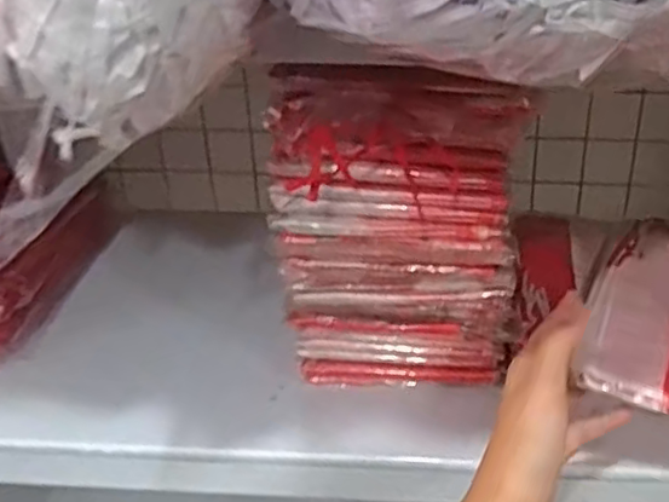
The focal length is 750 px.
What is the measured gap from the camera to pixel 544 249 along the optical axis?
628mm

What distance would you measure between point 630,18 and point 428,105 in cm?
17.4

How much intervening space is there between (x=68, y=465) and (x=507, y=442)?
318 mm

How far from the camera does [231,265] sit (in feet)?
2.33

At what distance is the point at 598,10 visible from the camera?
22.7 centimetres

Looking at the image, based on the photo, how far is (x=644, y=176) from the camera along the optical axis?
74.6cm

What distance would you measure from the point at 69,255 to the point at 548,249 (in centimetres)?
42.1

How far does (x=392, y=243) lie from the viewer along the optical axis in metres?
0.44

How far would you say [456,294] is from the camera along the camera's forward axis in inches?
18.75

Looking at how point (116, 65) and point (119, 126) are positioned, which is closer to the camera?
point (116, 65)

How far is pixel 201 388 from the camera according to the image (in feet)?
1.90

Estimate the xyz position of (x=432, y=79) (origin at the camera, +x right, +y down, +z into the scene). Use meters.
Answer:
(0.052, -0.091, 0.389)

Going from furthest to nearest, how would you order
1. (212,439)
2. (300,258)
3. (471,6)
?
1. (212,439)
2. (300,258)
3. (471,6)

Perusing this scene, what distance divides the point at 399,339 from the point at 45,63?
317mm

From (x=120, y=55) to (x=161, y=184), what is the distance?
61.2 cm

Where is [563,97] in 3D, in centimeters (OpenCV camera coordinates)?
(22.8, -15.3, 71.8)

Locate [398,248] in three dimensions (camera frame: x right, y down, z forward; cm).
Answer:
(3.9, -0.1, 44.6)

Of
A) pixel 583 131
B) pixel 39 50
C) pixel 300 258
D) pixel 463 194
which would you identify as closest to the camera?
pixel 39 50

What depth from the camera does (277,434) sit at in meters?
0.52

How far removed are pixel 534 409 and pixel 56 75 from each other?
25.0cm

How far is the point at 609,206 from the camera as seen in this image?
769 millimetres

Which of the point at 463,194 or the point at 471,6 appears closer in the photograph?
the point at 471,6
